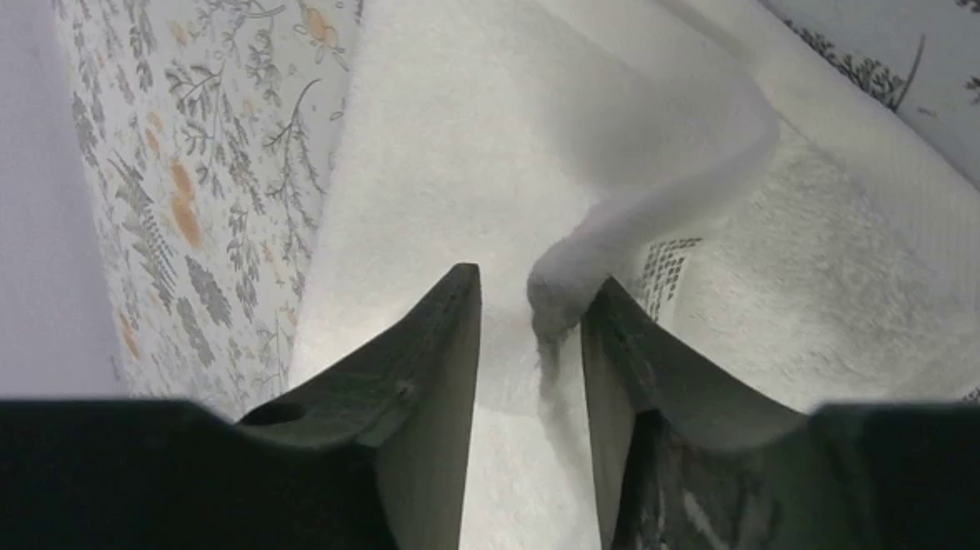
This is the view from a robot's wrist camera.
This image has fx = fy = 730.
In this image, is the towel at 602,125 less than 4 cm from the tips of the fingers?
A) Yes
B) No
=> B
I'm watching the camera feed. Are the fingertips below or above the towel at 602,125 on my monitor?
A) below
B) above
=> A
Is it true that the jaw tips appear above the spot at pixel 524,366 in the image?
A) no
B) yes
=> B
